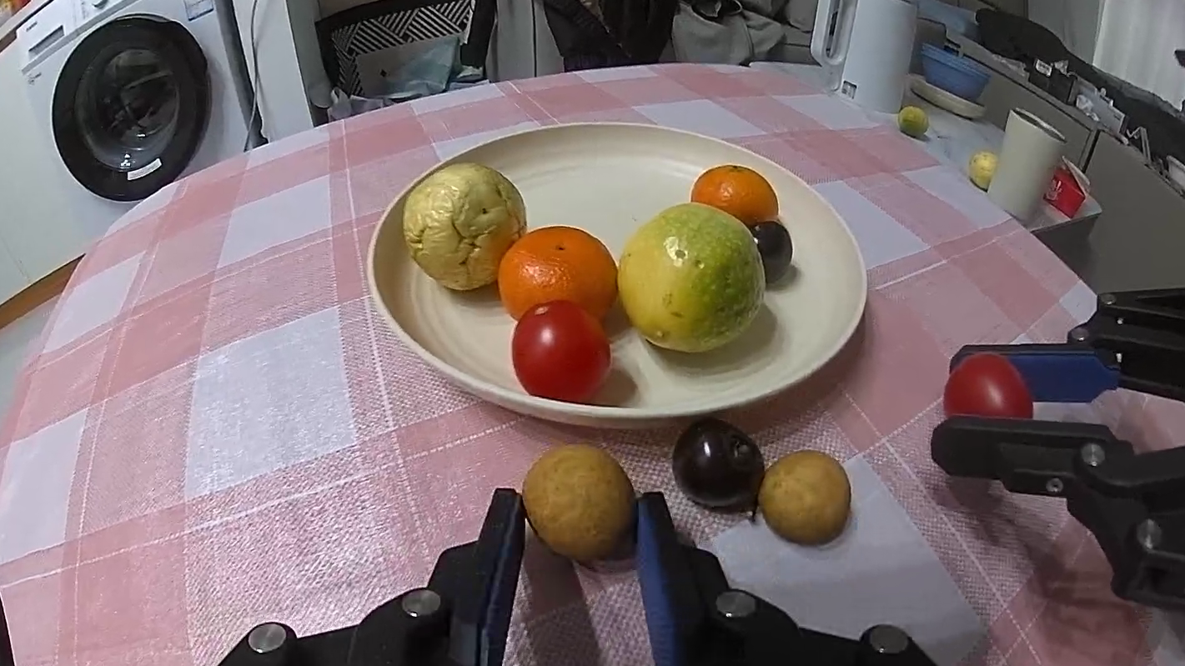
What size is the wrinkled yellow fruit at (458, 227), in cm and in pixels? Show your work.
Real size ≈ 5.4 cm
Opposite edges: (423, 271), (502, 174)
Apparent size = √((502 − 423)² + (271 − 174)²) = 125 px
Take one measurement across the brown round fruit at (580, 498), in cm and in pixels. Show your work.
Real size ≈ 3.4 cm
Opposite edges: (570, 445), (593, 565)
Apparent size = √((593 − 570)² + (565 − 445)²) = 122 px
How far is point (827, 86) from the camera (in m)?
0.86
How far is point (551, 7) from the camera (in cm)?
99.5
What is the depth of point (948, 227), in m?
0.31
